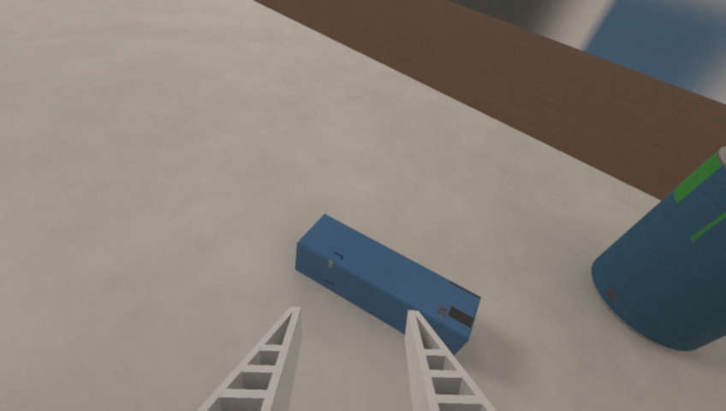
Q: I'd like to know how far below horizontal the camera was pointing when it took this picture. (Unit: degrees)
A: 43
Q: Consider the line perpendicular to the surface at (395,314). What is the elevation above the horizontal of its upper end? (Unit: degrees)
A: 0
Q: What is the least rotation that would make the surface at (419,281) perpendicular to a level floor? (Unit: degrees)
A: 90
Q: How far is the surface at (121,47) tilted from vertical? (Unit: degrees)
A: 90
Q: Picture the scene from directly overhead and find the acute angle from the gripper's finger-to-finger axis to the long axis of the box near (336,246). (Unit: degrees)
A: 27
